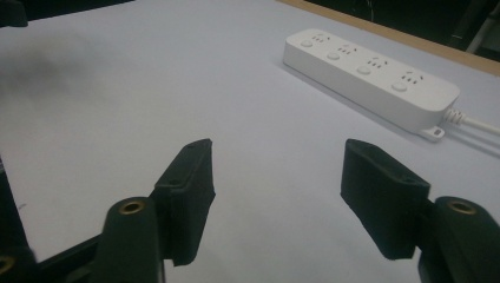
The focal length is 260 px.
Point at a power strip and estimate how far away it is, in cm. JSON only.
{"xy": [407, 96], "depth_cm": 24.9}
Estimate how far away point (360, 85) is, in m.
0.274
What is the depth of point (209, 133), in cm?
25.4
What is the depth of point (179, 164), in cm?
8.0
